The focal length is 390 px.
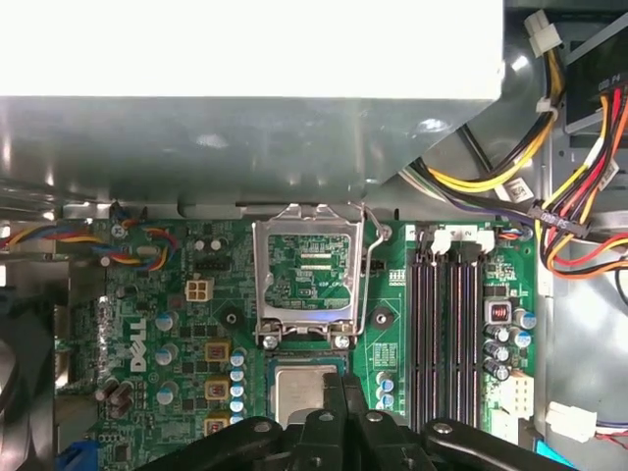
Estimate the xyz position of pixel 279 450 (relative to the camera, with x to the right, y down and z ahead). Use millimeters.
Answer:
(-9, 53, 98)

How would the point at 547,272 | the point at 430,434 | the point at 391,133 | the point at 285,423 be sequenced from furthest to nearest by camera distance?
1. the point at 547,272
2. the point at 285,423
3. the point at 430,434
4. the point at 391,133

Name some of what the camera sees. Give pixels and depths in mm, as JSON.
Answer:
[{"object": "metal-framed load plate", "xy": [305, 278], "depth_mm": 195}]

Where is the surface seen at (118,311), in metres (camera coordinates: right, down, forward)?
(-0.097, 0.035, 0.192)

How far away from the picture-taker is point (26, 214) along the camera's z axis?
0.168 metres

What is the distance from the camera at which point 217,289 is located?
194 millimetres

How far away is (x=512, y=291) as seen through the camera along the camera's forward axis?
0.651 feet

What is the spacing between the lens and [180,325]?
0.193 meters

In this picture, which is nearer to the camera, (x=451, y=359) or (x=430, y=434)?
(x=430, y=434)

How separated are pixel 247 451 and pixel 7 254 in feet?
0.458

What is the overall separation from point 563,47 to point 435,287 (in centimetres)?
14.5

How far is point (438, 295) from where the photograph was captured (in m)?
0.192

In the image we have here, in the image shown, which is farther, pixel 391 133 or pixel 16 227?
pixel 16 227

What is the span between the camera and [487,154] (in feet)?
0.687

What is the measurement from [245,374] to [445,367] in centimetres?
10.0

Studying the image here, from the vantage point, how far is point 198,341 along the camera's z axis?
193 mm

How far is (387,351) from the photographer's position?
19.7 centimetres

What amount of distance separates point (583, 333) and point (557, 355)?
0.019 m
